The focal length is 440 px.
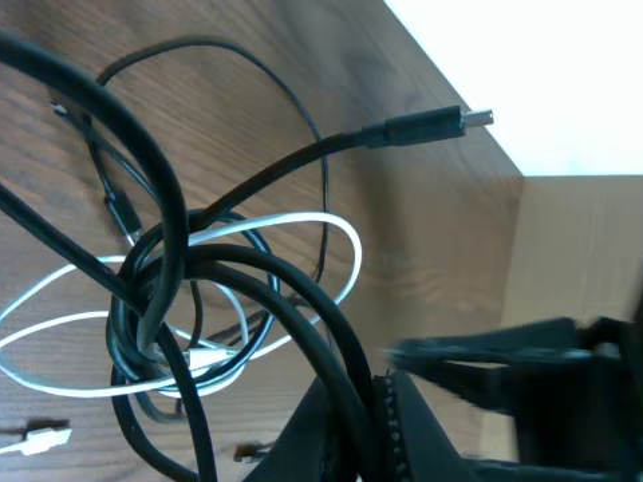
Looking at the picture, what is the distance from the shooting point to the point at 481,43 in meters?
0.583

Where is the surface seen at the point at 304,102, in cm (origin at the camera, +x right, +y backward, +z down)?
(-1.6, -45.6, -14.4)

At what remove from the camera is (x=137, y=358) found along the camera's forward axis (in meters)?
0.147

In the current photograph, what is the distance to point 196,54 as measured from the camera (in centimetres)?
36.1

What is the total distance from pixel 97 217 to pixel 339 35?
0.322 metres

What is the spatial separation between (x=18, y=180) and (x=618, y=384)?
1.111ft

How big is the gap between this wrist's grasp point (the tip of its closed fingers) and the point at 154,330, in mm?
68

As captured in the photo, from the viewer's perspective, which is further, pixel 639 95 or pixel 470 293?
pixel 470 293

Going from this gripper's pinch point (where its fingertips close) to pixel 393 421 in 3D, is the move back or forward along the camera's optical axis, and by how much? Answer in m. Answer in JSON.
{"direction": "back", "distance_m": 0.022}

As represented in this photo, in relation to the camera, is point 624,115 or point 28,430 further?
point 624,115

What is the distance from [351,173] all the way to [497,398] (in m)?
0.361

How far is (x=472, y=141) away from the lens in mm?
777

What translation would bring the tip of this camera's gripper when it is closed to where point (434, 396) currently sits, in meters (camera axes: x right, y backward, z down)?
(0.194, -0.664, 0.245)

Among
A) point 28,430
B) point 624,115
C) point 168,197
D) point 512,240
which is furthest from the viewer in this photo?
point 512,240

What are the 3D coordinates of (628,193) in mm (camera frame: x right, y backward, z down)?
(649, -853, -101)

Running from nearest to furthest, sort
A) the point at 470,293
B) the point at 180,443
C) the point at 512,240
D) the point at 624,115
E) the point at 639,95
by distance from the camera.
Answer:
the point at 180,443
the point at 639,95
the point at 624,115
the point at 470,293
the point at 512,240

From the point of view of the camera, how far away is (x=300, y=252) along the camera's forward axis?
0.471 meters

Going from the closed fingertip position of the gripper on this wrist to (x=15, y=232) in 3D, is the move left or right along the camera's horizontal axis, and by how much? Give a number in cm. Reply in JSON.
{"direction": "left", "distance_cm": 19.6}

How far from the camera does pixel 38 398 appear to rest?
0.304 meters

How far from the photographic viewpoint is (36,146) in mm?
289

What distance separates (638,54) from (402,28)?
31.2 centimetres

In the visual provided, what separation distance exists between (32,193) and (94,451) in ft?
0.624

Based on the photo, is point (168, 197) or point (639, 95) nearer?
point (168, 197)

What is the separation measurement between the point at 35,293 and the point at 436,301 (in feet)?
1.887

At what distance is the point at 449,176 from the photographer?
719mm

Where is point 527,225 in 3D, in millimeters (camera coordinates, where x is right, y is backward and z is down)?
(485, -981, -36)

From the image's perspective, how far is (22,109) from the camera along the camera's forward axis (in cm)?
28.1
